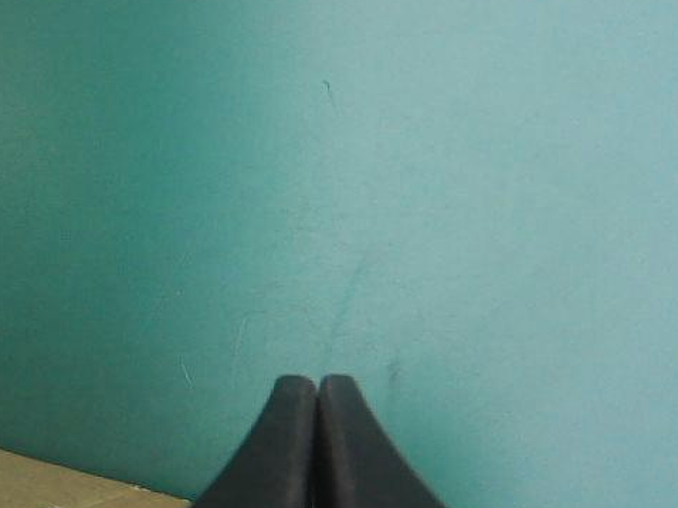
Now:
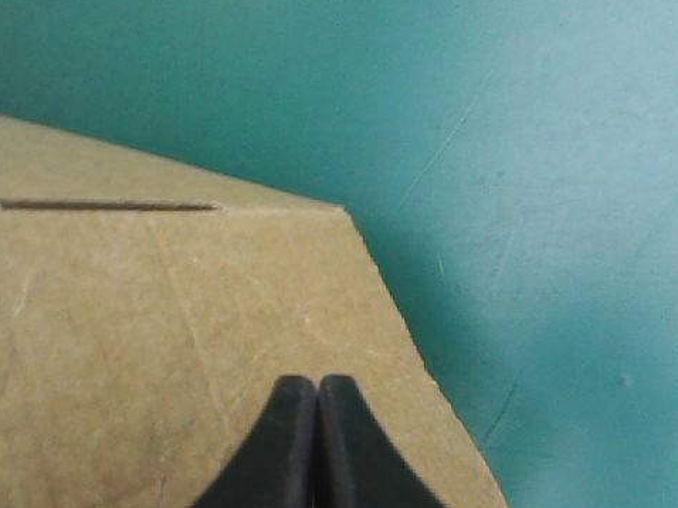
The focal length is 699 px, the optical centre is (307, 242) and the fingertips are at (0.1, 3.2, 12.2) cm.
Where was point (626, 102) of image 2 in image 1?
[304, 220]
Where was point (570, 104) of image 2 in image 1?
[265, 226]
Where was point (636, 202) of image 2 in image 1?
[323, 293]
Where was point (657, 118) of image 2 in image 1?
[327, 229]
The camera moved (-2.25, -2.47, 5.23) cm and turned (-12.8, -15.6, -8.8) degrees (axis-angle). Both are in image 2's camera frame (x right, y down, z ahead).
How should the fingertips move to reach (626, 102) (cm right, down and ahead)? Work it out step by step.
In image 1: (304, 220)
Lens distortion: small
With the camera's turn undone = (304, 220) rotated by (12.8, 15.6, 8.8) degrees = (519, 71)
Shift in x = 519 − 626 = -107 px
Pixels from centre = 519 − 307 = 212 px
Depth = (focal length × move right − pixels from centre × move ahead) / shift = (699 × (-2.25) − 212 × 5.23) / (-107) = (-1572.75 − 1108.76) / (-107) = -2681.51 / (-107) = 25.1 cm
Right of the camera ≈ 11.3 cm
Down from the camera ≈ -4.9 cm
Offset = (right, down, depth) − fingertips = (11.3, -4.9, 25.1) − (0.1, 3.2, 12.2) = (11.2, -8.1, 12.9) cm
If I closed now, would that point be between the fingertips? no
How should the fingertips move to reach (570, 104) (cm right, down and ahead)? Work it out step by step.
In image 1: (265, 226)
Lens distortion: small
With the camera's turn undone = (265, 226) rotated by (12.8, 15.6, 8.8) degrees = (475, 72)
Shift in x = 475 − 570 = -95 px
Pixels from centre = 475 − 307 = 168 px
Depth = (focal length × move right − pixels from centre × move ahead) / shift = (699 × (-2.25) − 168 × 5.23) / (-95) = (-1572.75 − 878.64) / (-95) = -2451.39 / (-95) = 25.8 cm
Right of the camera = (x − centre x) × depth / focal length = (570 − 307) × 25.8 / 699 = 9.7 cm
Down from the camera = (y − centre y) × depth / focal length = (104 − 242) × 25.8 / 699 = -5.1 cm
Offset = (right, down, depth) − fingertips = (9.7, -5.1, 25.8) − (0.1, 3.2, 12.2) = (9.6, -8.3, 13.6) cm
If I closed now, would that point be between the fingertips? no
